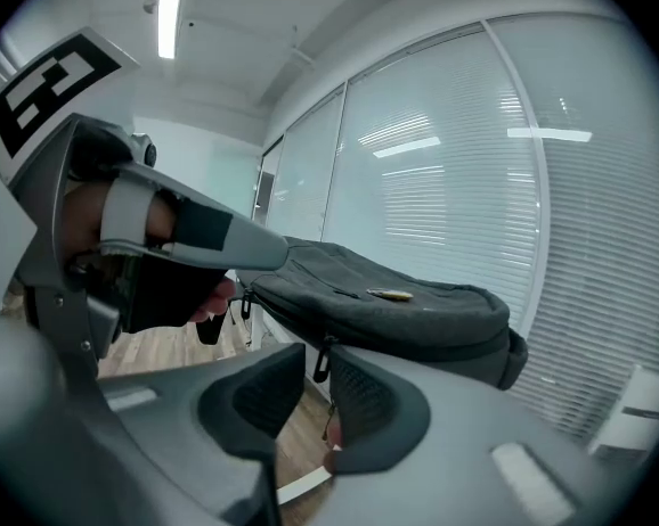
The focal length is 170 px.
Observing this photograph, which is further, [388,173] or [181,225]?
[388,173]

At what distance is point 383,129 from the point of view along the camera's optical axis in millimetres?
820

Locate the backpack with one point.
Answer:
(409,312)

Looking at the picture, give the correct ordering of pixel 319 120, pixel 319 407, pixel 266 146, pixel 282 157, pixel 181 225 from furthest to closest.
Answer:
1. pixel 266 146
2. pixel 282 157
3. pixel 319 120
4. pixel 319 407
5. pixel 181 225

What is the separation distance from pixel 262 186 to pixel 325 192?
1976 mm

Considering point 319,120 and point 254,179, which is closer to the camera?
point 319,120

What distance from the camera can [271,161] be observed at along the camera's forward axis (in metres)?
2.402

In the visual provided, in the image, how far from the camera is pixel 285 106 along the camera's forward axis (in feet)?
6.661

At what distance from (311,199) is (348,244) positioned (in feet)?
1.788

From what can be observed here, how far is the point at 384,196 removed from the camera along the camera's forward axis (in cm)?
82.0

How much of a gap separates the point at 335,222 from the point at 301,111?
1.645 m

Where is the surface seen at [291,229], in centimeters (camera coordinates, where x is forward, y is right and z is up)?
(150.5, -34.4, 30.4)

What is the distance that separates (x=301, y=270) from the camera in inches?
10.81

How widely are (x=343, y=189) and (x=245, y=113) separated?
9.595 ft

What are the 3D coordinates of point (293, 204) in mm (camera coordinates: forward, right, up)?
(1513, -329, 544)

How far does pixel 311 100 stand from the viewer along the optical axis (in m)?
1.436

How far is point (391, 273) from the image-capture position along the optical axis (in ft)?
1.288

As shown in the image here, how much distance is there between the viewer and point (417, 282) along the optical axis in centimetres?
34.9
